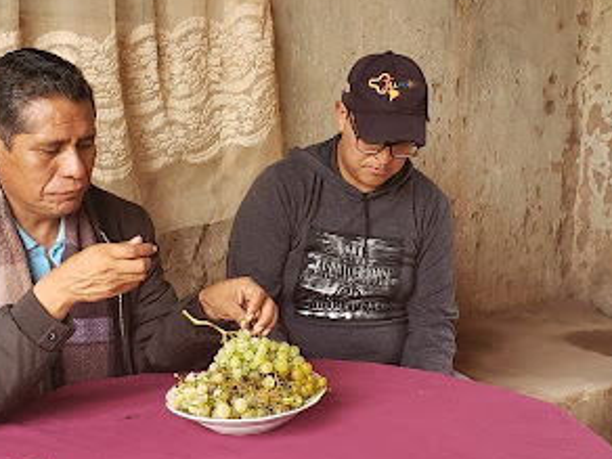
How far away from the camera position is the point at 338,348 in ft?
8.95

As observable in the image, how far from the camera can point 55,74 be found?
1965 millimetres

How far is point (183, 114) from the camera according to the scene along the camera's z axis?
3.13 m

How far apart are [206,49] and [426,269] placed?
3.40ft

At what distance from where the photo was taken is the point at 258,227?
8.92ft

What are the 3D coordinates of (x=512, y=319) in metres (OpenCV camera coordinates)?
(0.95, 0.41, 4.51)

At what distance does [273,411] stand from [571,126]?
3.40 metres

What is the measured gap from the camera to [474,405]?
6.25 ft

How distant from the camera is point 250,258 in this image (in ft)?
8.92

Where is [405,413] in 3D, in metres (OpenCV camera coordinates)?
(0.19, 0.35, 1.86)

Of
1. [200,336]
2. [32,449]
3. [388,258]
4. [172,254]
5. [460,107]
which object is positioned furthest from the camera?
[460,107]

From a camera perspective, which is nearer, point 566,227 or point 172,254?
point 172,254

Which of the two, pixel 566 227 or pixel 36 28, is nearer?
pixel 36 28

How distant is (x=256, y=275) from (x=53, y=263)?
2.30ft

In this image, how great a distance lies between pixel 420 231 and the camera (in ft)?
9.01

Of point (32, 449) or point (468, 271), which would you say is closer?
point (32, 449)

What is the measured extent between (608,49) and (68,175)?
3.28 metres

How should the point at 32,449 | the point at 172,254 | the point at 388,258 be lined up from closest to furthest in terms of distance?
the point at 32,449 → the point at 388,258 → the point at 172,254

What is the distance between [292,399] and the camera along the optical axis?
1.72 metres

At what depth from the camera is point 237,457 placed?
5.31 feet

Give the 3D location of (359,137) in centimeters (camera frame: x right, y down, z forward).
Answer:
(14, -24, 259)

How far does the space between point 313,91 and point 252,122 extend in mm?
468

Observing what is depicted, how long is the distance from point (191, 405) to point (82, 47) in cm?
144
